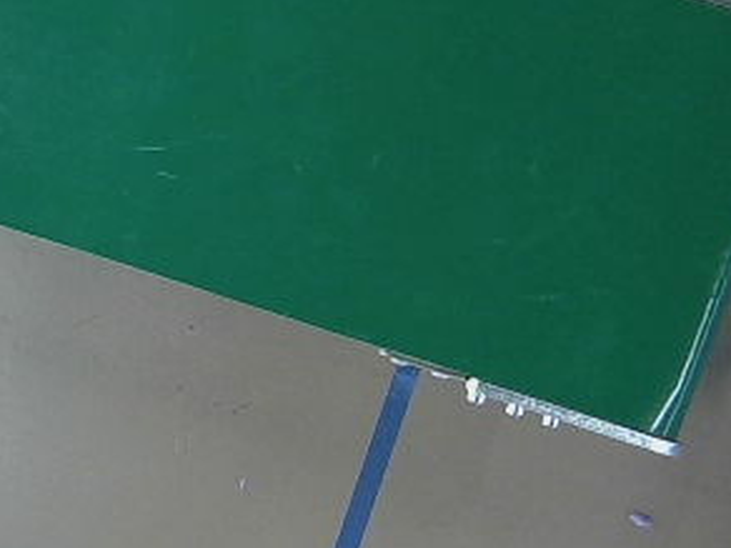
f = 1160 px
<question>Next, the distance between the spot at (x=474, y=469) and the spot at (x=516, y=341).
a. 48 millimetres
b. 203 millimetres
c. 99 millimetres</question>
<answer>c. 99 millimetres</answer>
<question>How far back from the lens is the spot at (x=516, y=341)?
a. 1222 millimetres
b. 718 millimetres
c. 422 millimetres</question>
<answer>c. 422 millimetres</answer>
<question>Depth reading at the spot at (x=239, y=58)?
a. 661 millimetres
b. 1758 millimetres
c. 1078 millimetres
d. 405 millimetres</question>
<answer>d. 405 millimetres</answer>
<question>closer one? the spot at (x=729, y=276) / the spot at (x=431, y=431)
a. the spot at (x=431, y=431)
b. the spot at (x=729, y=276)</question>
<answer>b. the spot at (x=729, y=276)</answer>
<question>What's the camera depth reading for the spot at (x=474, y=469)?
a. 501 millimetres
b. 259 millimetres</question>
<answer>a. 501 millimetres</answer>
